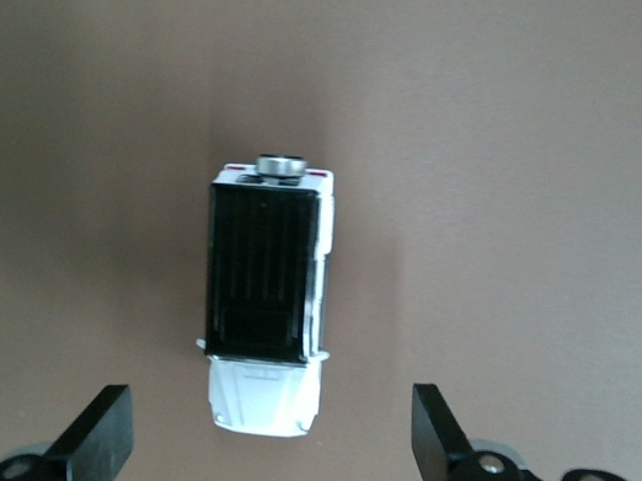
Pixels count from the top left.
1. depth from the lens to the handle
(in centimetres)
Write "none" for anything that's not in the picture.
none
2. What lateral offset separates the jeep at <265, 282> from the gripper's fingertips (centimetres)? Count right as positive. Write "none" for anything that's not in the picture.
-0.3
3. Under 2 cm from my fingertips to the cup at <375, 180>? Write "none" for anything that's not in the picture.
none
